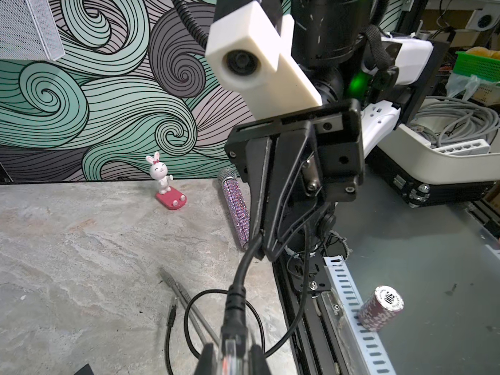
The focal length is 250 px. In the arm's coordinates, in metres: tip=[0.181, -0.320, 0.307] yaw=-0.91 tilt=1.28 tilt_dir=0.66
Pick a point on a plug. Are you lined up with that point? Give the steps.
Plug: at (230, 371)
Going straight down, the gripper lands at: (226, 356)
Gap right in the picture ≈ 0.001 m
Gap up in the picture ≈ -0.006 m
Picture right, in the arm's axes = (cos(yaw), sin(yaw)) = (cos(-0.91), sin(-0.91)) = (0.614, -0.790)
Picture up, in the arm's axes = (-sin(yaw), cos(yaw)) = (0.790, 0.614)
Move = gap right * picture right + gap up * picture up = 0.001 * (0.614, -0.790) + (-0.006) * (0.790, 0.614) = (-0.004, -0.004) m
Target = tip + move = (0.181, -0.320) + (-0.004, -0.004) = (0.177, -0.324) m
Length of the move = sqrt((-0.004)^2 + (-0.004)^2) = 0.006 m
Lined up (within 0.02 m)? 0.006 < 0.02, so yes
